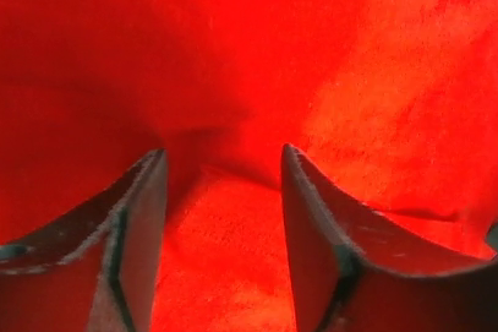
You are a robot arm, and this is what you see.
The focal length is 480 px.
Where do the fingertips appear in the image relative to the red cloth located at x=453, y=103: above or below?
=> The fingertips appear below the red cloth located at x=453, y=103 in the image.
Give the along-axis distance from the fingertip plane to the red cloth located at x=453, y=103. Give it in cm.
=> About 5.1 centimetres along the axis.
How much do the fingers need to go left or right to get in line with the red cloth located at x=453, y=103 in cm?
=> For the red cloth located at x=453, y=103: 10.1 centimetres right.
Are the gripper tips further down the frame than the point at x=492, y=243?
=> No.
